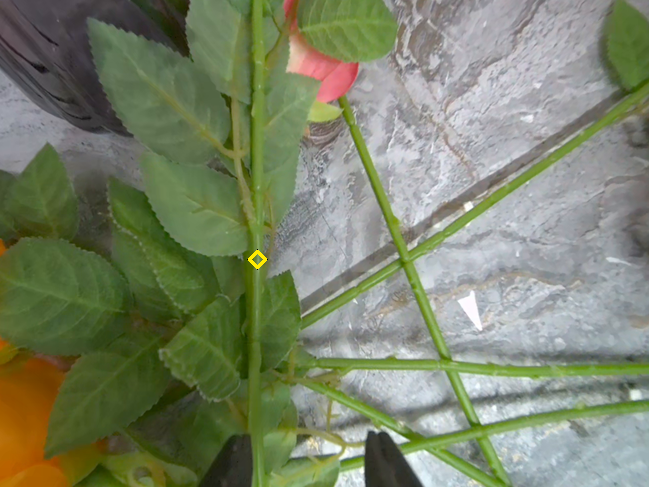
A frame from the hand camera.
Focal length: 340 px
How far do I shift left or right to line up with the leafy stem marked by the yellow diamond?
0.8 inches left
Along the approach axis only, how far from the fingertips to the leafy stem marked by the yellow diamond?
2.2 inches
